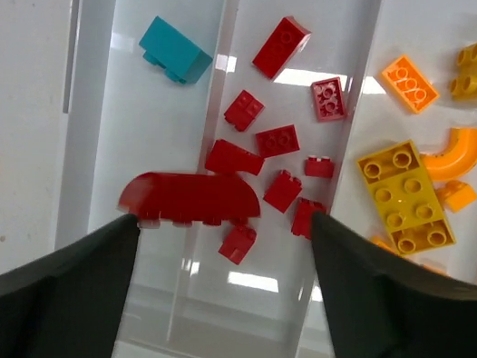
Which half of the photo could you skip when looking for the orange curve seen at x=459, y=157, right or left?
left

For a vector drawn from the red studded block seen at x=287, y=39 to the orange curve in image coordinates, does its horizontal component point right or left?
right

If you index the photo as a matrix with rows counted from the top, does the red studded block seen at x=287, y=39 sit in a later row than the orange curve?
no

